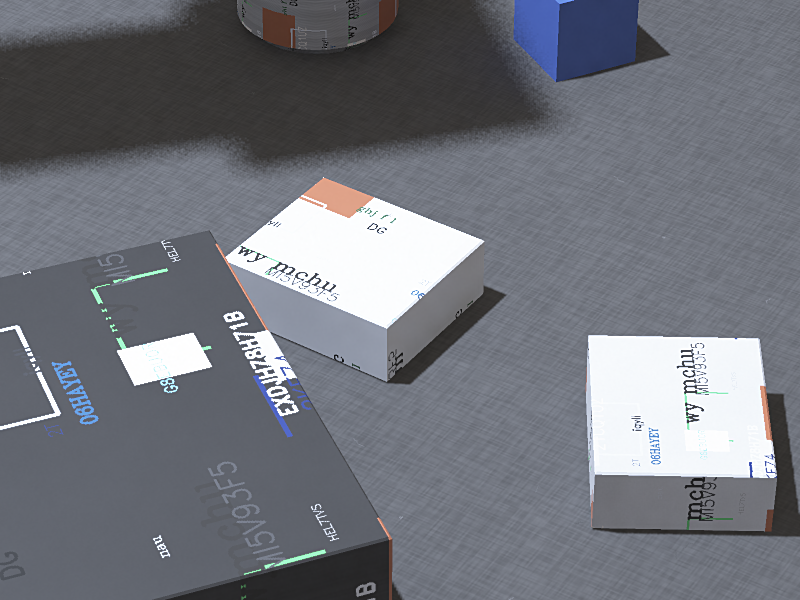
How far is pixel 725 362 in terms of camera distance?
1109 millimetres

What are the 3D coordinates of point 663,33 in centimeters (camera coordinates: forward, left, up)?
(136.2, -12.9, 13.1)

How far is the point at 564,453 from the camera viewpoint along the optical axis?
110.8 centimetres

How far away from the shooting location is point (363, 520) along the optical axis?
0.982m

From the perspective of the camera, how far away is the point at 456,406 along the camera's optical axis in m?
1.132

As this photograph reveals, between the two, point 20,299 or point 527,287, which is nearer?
point 20,299

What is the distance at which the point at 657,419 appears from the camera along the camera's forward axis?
1.081m

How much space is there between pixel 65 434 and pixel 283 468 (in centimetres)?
8.3

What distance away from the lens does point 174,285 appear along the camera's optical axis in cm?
109.3

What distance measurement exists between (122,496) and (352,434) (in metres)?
0.149

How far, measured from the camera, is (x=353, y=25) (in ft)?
4.378

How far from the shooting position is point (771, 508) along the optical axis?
1064 mm

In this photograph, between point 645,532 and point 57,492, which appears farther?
point 645,532

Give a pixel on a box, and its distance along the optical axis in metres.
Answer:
(358, 277), 1.153 metres

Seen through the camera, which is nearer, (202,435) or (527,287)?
(202,435)

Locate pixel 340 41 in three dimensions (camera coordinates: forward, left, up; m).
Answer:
(1.337, 0.029, 0.124)

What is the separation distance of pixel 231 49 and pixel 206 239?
0.251 metres

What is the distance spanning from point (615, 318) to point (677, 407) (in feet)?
0.329
